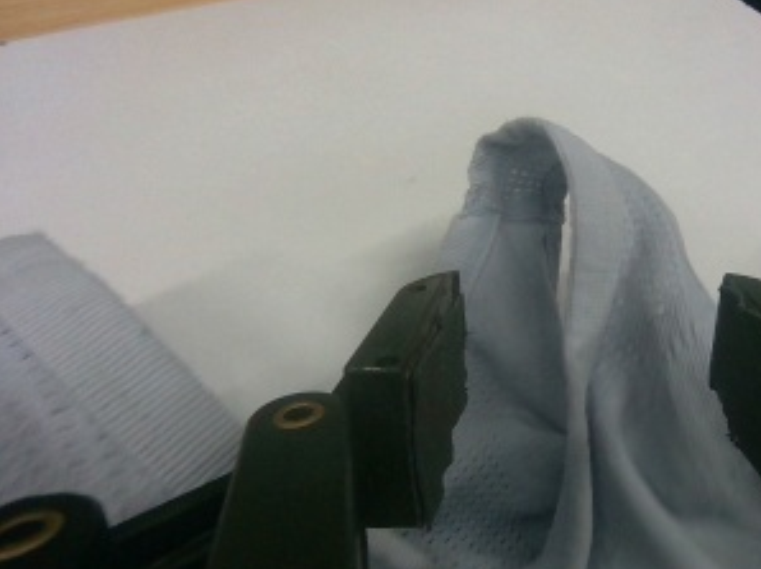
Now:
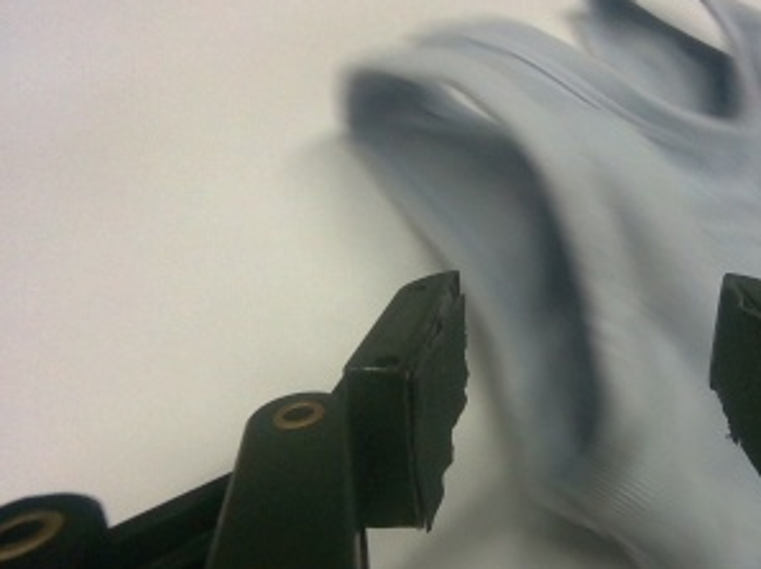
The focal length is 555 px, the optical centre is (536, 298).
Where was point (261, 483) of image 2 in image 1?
on the gripper
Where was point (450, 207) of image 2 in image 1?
hidden
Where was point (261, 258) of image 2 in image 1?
hidden
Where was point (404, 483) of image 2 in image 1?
on the gripper
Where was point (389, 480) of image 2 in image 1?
on the gripper
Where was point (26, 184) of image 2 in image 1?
out of view
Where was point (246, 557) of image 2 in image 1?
on the gripper
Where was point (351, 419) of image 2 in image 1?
on the gripper
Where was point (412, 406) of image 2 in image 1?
on the gripper
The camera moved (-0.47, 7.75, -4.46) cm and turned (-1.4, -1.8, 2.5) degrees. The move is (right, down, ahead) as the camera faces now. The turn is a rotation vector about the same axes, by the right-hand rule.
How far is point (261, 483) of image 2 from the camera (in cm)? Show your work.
Match in image 1: it moves with the camera, so can't triangulate
Depth by eye ≈ 5.9 cm
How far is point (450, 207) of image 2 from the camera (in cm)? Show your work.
Match in image 1: hidden, so can't triangulate
Depth by eye ≈ 21.0 cm
